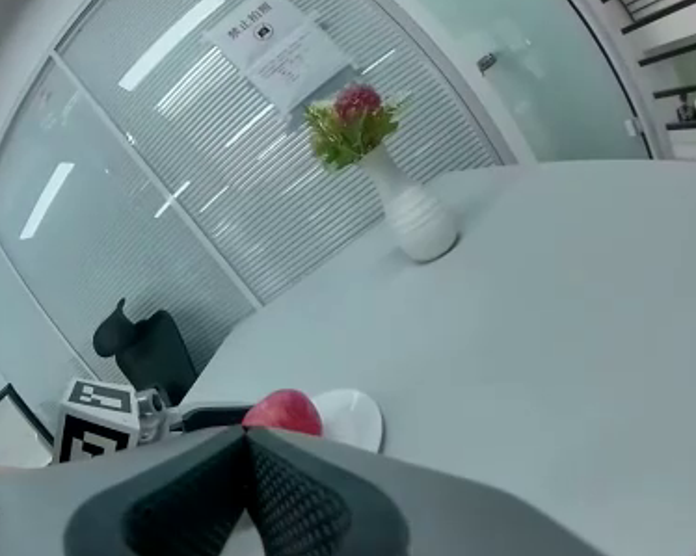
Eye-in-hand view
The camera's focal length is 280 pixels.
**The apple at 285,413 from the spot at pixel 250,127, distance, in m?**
Around 1.029 m.

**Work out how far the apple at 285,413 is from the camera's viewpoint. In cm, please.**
Around 22.0 cm.

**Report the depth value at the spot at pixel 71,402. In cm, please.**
Around 12.1 cm.

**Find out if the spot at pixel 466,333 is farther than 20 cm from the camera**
Yes.

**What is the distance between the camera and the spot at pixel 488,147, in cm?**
Around 104.3 cm.

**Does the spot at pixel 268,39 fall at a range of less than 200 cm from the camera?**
Yes.

